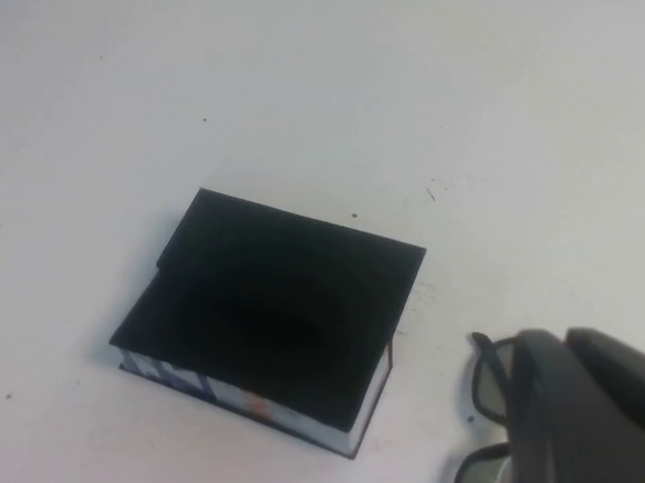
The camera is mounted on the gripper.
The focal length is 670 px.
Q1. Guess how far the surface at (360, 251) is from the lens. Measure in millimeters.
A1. I'd say 422 mm.

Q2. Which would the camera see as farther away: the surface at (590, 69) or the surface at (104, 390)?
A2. The surface at (590, 69) is more distant.

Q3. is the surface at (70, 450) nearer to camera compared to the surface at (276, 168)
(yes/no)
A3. yes

